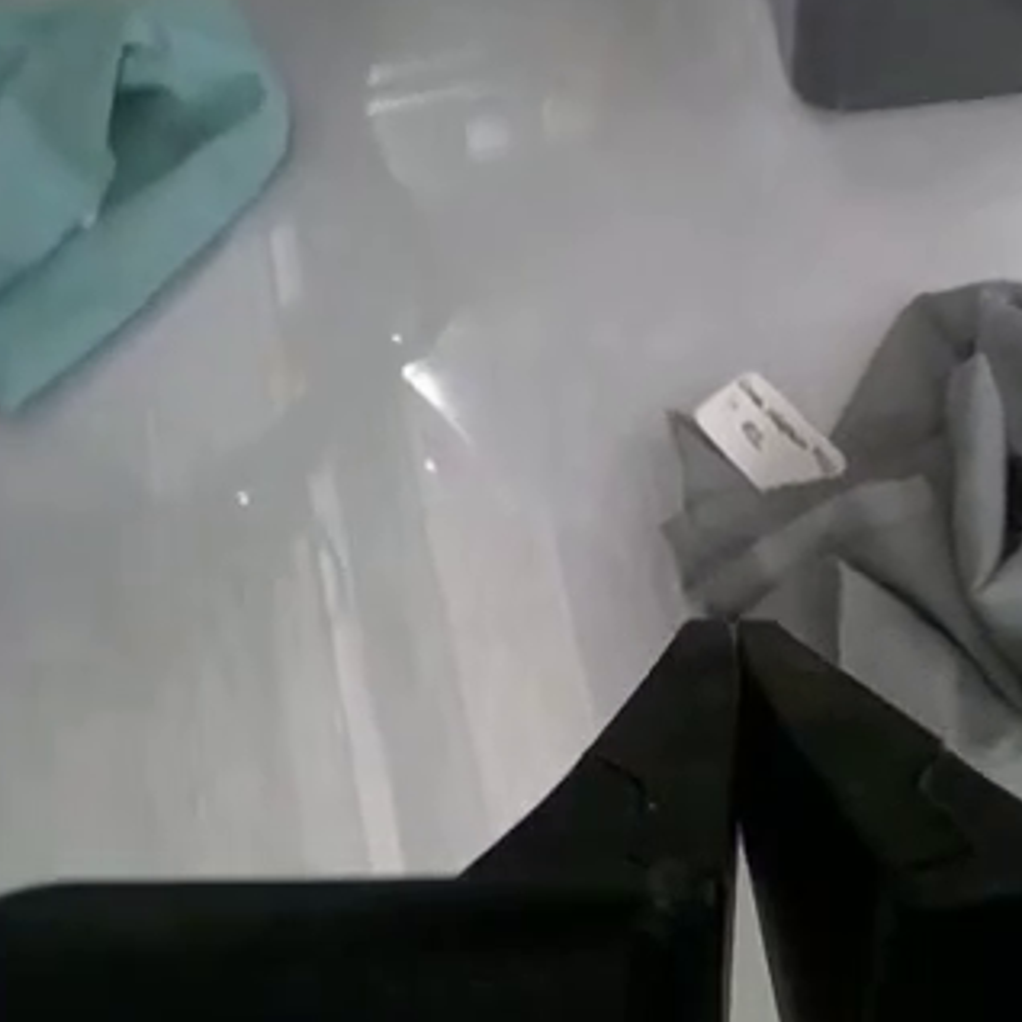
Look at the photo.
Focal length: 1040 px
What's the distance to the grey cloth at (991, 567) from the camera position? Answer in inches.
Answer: 11.5 inches from the camera.
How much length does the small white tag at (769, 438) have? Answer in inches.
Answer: Probably 1.8 inches.
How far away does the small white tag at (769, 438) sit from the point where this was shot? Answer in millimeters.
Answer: 369 millimeters, roughly.
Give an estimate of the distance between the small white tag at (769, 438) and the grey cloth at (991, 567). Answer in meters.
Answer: ~0.102 meters
